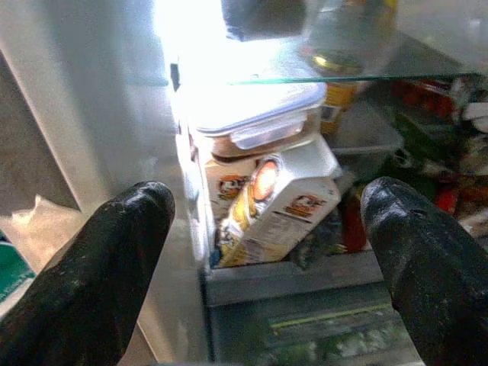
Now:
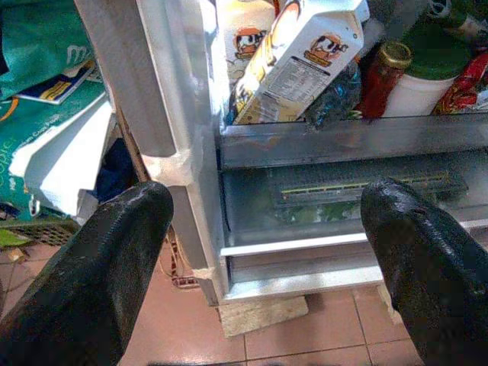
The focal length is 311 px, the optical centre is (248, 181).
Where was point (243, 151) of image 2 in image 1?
[230, 289]
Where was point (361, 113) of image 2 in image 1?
[345, 247]
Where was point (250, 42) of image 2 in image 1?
[233, 186]
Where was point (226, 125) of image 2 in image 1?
[212, 268]
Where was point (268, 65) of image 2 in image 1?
[251, 216]
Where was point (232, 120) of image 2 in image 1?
[218, 260]
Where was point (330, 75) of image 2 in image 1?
[312, 223]
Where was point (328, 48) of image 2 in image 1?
[307, 204]
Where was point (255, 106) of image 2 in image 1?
[240, 251]
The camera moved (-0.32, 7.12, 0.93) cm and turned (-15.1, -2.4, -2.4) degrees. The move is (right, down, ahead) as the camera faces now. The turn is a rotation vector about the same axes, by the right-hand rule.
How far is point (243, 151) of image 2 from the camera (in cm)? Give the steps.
Match in image 1: (230, 289)
Lens distortion: small
Corrected for the turn = (230, 289) rotated by (15.1, 2.4, 2.4) degrees = (241, 202)
Shift in y = 202 - 151 = 51 px
Pixels from centre = 202 - 181 = 21 px
Depth = (focal length * move down - pixels from centre * move ahead) / shift = (311 * 7.12 - 21 * 0.93) / 51 = (2214.32 - 19.53) / 51 = 2194.79 / 51 = 43.0 cm
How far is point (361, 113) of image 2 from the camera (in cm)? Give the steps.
Match in image 1: (345, 247)
Lens distortion: small
Corrected for the turn = (345, 247) rotated by (15.1, 2.4, 2.4) degrees = (356, 169)
Shift in y = 169 - 113 = 56 px
Pixels from centre = 169 - 181 = -12 px
Depth = (focal length * move down - pixels from centre * move ahead) / shift = (311 * 7.12 - (-12) * 0.93) / 56 = (2214.32 - (-11.16)) / 56 = 2225.48 / 56 = 39.7 cm
